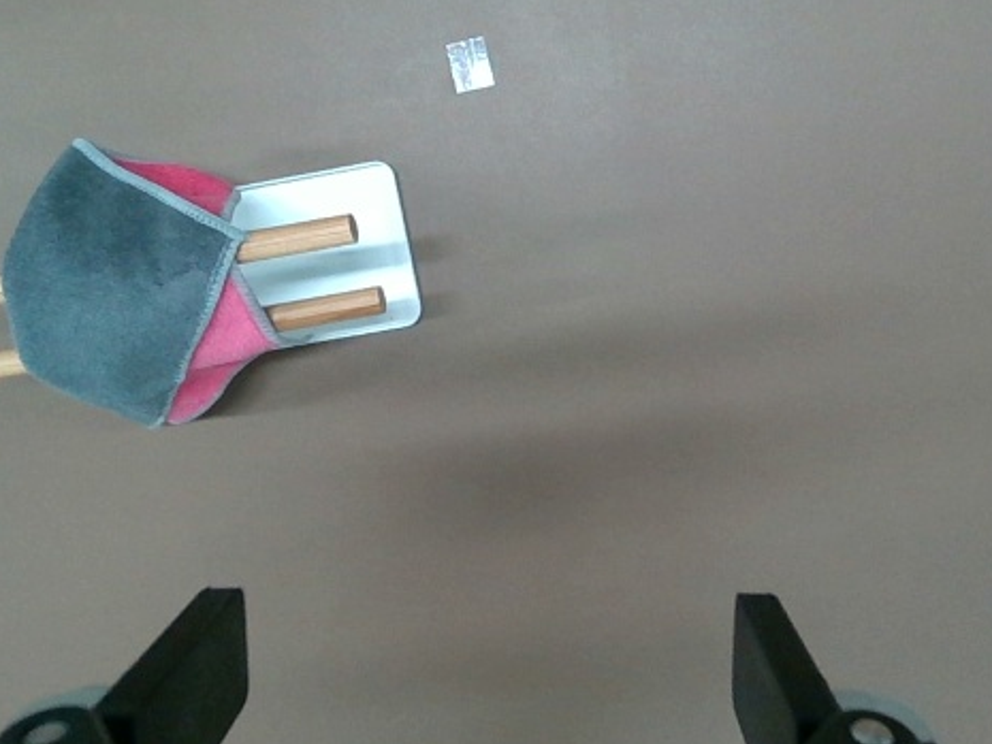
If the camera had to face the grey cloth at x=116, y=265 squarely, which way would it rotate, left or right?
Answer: Left.
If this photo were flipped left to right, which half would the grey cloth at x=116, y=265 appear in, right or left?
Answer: Right.
